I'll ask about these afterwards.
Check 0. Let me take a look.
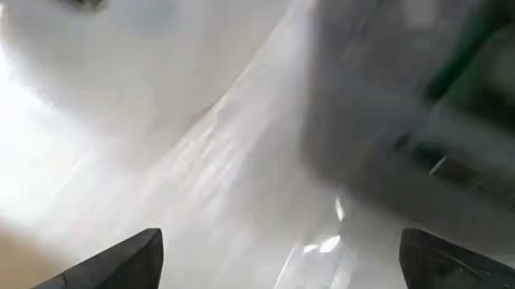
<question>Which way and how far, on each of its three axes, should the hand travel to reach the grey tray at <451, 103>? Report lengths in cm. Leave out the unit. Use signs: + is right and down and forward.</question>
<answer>(+6.1, -3.9, +3.4)</answer>
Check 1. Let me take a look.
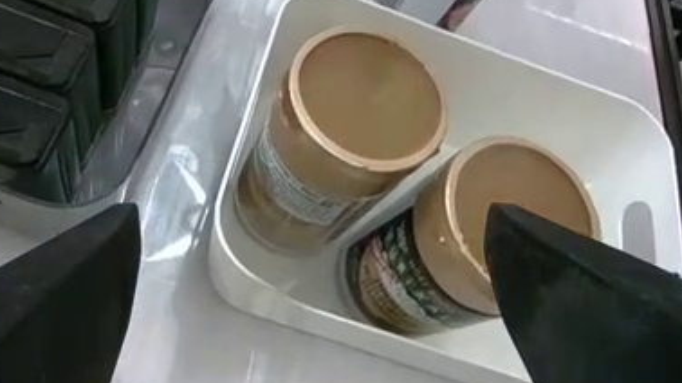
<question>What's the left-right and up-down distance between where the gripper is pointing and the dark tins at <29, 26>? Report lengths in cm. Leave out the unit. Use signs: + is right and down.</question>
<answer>(-9.8, -1.8)</answer>
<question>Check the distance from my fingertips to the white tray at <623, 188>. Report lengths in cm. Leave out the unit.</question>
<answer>24.2</answer>
